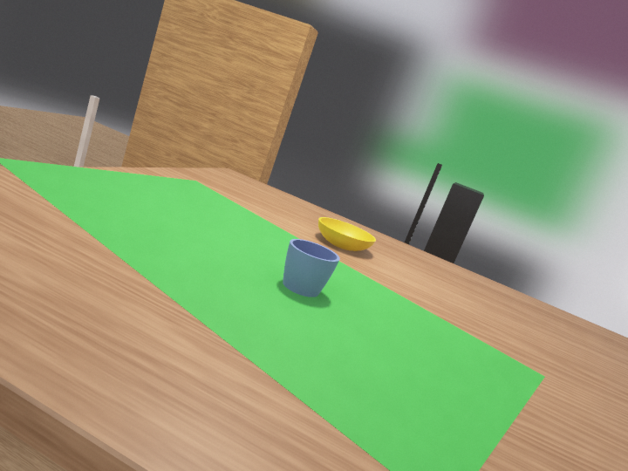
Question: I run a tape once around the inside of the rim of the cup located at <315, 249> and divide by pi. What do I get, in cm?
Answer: 5.6

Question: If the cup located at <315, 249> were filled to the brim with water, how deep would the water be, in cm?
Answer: 4.9

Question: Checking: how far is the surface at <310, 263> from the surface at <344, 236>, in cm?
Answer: 26.2

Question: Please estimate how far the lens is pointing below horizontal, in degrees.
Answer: 14

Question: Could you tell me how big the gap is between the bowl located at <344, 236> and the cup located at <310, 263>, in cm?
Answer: 20.0

